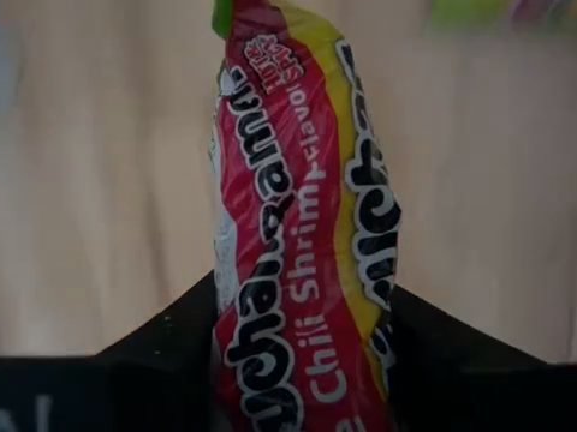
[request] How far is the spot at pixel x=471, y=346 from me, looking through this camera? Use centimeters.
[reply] 6.5
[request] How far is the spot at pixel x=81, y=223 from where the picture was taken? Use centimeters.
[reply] 28.7
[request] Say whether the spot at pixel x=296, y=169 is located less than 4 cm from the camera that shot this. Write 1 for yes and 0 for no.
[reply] 0
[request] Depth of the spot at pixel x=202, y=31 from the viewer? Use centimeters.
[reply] 24.0
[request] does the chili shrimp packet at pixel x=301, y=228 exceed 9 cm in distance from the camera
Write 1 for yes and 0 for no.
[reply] 0
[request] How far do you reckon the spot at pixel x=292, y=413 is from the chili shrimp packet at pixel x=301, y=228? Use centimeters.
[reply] 3.0
